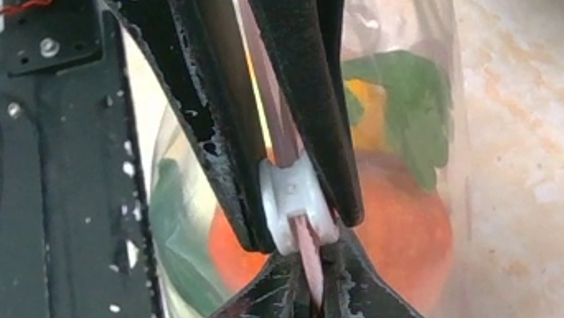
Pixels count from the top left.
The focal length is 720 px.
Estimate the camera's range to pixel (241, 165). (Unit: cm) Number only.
10.8
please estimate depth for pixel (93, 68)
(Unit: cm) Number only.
53.1
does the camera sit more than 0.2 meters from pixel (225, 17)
nope
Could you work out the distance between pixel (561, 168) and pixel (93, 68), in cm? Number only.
33.6
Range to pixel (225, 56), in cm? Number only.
9.9
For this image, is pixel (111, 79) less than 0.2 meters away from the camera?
nope
